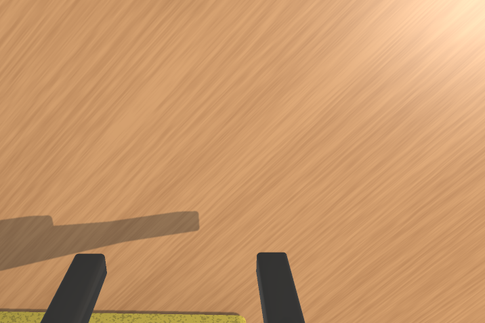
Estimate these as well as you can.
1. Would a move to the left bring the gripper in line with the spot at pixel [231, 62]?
Nope.
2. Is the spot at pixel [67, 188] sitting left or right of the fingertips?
Left.
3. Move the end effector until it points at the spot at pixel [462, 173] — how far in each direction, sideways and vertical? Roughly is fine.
10cm right, 1cm up.
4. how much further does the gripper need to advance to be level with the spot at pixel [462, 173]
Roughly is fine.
About 3cm.
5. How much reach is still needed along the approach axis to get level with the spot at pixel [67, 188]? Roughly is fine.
About 3cm.
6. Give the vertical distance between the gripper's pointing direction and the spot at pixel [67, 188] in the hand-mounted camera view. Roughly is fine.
1cm up.
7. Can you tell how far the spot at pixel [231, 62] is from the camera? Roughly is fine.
About 13cm.
